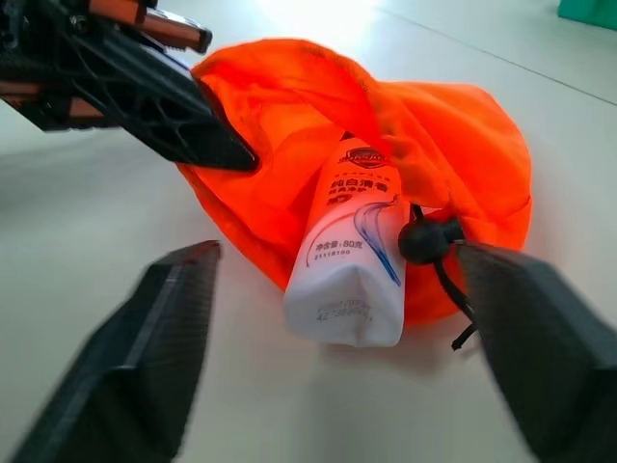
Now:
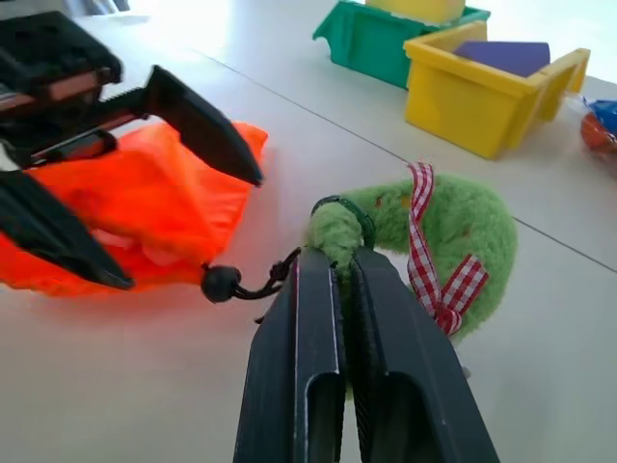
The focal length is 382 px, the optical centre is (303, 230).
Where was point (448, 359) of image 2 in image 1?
on the gripper
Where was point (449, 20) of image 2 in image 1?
out of view
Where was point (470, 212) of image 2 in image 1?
out of view
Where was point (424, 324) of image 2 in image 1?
on the gripper
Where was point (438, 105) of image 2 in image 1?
out of view
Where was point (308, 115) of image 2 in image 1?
[551, 79]
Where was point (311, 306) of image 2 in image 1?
on the gripper
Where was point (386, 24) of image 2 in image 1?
out of view
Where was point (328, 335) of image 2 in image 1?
on the gripper
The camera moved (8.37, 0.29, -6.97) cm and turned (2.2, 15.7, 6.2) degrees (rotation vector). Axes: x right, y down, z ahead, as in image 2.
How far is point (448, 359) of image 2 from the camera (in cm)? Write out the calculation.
In image 1: it moves with the camera, so can't triangulate
Estimated depth: about 6.2 cm
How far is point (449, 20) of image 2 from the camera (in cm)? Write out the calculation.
In image 1: out of view, so can't triangulate
Estimated depth: about 42.7 cm
